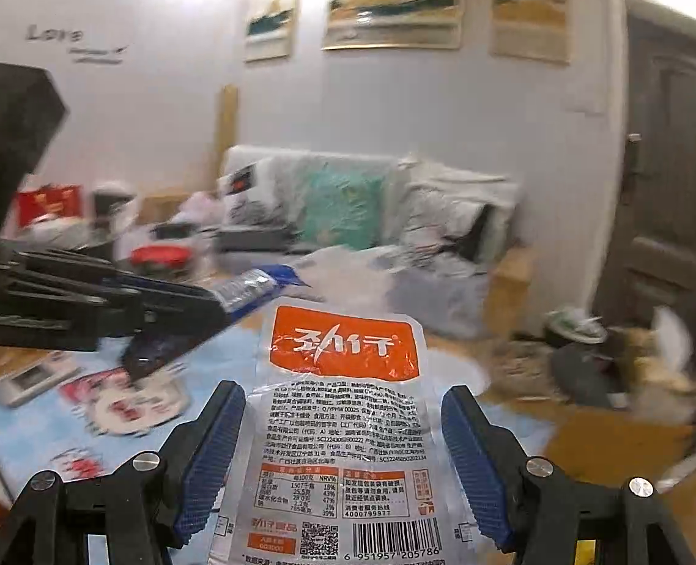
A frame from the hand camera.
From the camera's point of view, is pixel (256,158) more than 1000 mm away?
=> Yes.
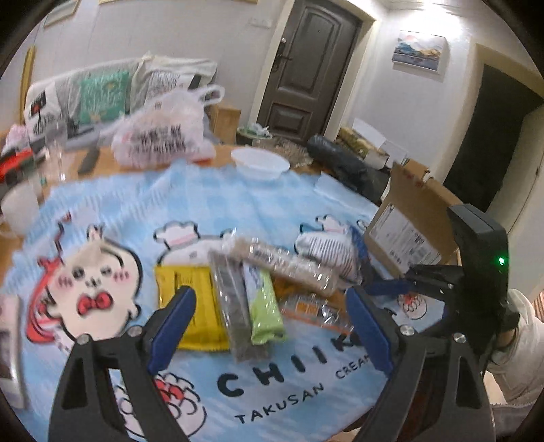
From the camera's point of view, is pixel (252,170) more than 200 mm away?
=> Yes.
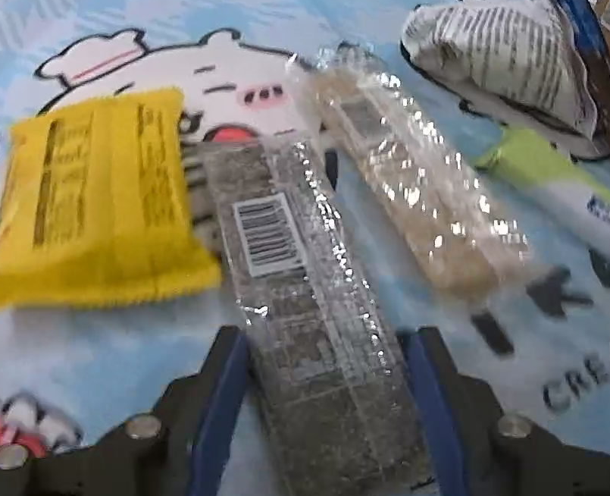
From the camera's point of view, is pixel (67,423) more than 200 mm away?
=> No.
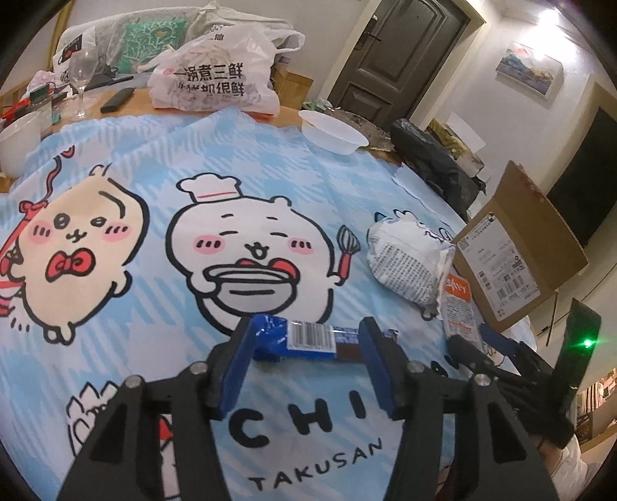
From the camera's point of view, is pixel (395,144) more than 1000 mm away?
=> No.
